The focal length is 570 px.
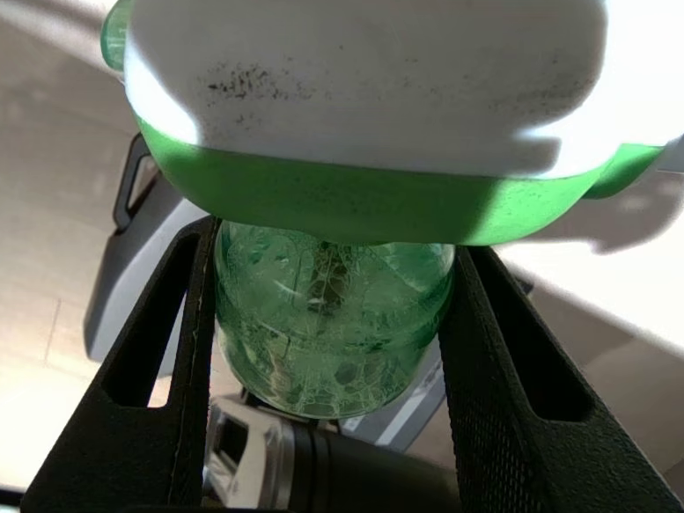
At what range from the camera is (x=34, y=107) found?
832 millimetres

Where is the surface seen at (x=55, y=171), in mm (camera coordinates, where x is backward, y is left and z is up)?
(-885, 472, 141)

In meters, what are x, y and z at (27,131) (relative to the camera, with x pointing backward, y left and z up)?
(-0.847, 0.498, 0.198)

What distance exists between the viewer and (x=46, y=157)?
872 millimetres

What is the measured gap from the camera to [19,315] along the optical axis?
1.040 meters

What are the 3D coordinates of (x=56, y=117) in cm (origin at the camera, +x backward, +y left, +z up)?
(-84.6, 44.9, 21.9)

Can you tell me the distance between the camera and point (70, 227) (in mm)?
943

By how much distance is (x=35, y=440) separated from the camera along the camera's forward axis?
123.5 cm

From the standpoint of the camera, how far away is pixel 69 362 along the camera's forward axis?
1107 millimetres

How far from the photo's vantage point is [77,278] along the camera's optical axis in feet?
3.276

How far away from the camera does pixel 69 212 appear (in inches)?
36.47

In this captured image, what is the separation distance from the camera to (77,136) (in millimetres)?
859
